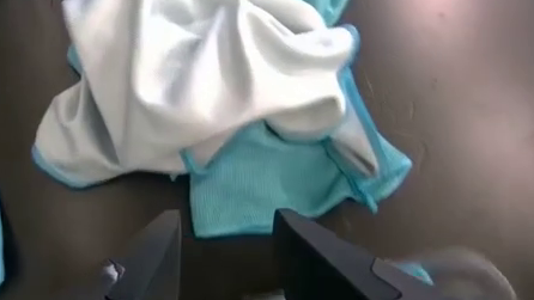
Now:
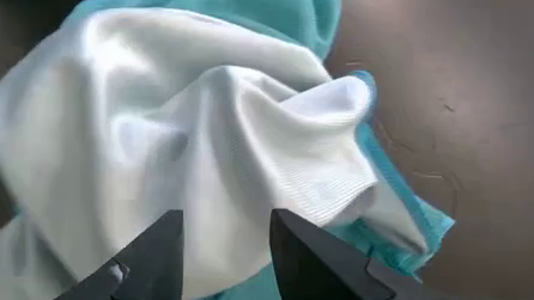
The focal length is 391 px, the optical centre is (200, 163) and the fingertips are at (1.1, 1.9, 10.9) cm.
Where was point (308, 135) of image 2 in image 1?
[294, 61]
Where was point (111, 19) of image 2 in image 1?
out of view
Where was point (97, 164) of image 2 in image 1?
[136, 45]
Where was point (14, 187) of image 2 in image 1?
[79, 50]
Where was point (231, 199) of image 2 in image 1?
[224, 81]
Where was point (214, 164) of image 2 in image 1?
[217, 58]
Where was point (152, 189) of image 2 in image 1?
[171, 67]
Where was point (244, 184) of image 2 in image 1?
[236, 75]
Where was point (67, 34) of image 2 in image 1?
out of view
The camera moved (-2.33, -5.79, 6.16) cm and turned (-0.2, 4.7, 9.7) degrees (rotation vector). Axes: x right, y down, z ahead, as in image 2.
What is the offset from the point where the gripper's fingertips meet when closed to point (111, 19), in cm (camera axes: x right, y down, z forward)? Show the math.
In image 1: out of view, so can't triangulate
Depth by eye ≈ 17.8 cm
Right of the camera = (x - centre x) * depth / focal length = (111 - 200) * 17.8 / 391 = -4.1 cm
Down from the camera = (y - centre y) * depth / focal length = (19 - 163) * 17.8 / 391 = -6.6 cm
Offset = (right, down, depth) - fingertips = (-4.1, -6.6, 17.8) - (1.1, 1.9, 10.9) = (-5.2, -8.5, 6.9) cm
Between the fingers? no
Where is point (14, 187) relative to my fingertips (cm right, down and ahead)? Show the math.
In image 1: (79, 50)
Lens distortion: small
Without the rotation = (79, 50) rotated by (0.2, -4.7, -9.7) degrees = (25, 70)
Disparity in y = 70 - 187 = -117 px
Pixels from centre = 70 - 163 = -93 px
Depth = (focal length * move down - pixels from centre * move ahead) / disparity = (391 * (-5.79) - (-93) * 6.16) / (-117) = (-2263.89 - (-572.88)) / (-117) = -1691.01 / (-117) = 14.5 cm
Right of the camera = (x - centre x) * depth / focal length = (14 - 200) * 14.5 / 391 = -6.9 cm
Down from the camera = (y - centre y) * depth / focal length = (187 - 163) * 14.5 / 391 = 0.9 cm
Offset = (right, down, depth) - fingertips = (-6.9, 0.9, 14.5) - (1.1, 1.9, 10.9) = (-8.0, -1.0, 3.6) cm
Between the fingers? no
